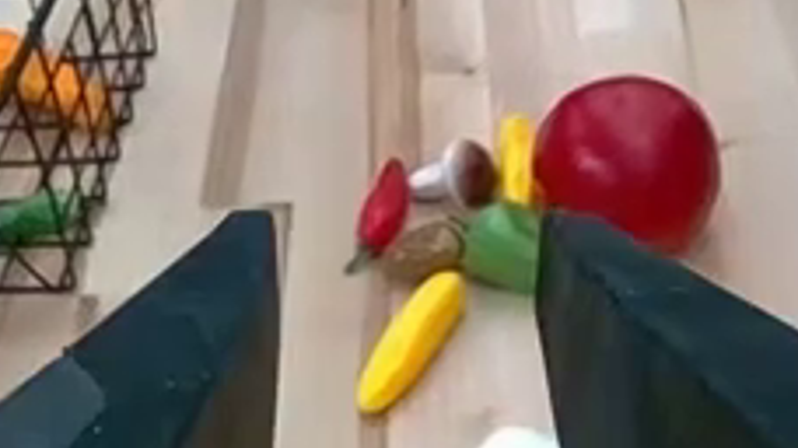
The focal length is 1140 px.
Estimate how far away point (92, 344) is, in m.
0.08
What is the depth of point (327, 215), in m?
0.48
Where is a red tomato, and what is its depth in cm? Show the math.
Pixel: (628, 141)
Edge pixels: (543, 120), (720, 187)
Span in pixels = √((720 - 543)² + (187 - 120)²) = 189 px
Actual span ≈ 6.8 cm
Depth = focal length × actual span / span in pixels = 1140 × 6.8 / 189 = 41.0 cm
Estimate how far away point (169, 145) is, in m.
0.53
